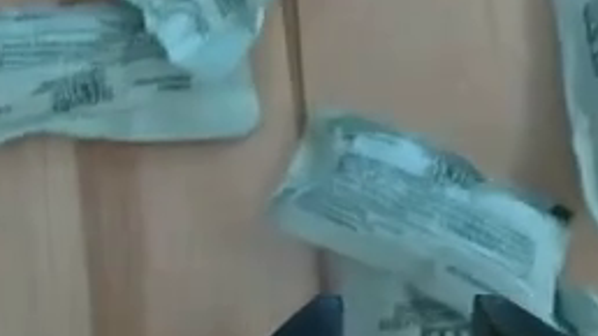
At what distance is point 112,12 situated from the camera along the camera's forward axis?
5.80 inches

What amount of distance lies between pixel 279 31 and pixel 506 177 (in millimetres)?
51

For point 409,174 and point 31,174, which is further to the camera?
point 31,174

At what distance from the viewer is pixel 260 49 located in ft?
0.482

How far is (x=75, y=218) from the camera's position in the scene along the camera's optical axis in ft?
0.485

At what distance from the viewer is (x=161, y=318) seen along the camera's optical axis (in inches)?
5.64

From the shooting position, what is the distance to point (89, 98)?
0.474ft

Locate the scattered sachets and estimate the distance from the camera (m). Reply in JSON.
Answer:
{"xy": [413, 209], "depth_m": 0.128}

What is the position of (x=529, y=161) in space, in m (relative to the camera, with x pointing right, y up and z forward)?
(0.043, 0.001, 0.139)

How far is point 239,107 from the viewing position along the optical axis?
0.466ft

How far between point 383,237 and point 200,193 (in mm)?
38

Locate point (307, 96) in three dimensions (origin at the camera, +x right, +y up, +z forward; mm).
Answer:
(2, 14, 146)

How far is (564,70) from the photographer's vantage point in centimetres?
13.7

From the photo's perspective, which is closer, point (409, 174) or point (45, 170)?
point (409, 174)

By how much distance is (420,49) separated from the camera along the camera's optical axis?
5.69 inches

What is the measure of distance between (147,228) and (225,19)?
4.2 centimetres

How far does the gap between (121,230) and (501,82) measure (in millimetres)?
77
